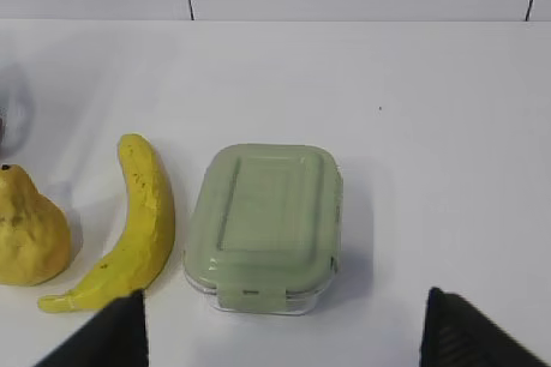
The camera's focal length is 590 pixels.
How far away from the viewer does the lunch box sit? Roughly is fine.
about 41 cm
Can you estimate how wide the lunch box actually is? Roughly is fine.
about 11 cm
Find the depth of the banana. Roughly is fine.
about 43 cm
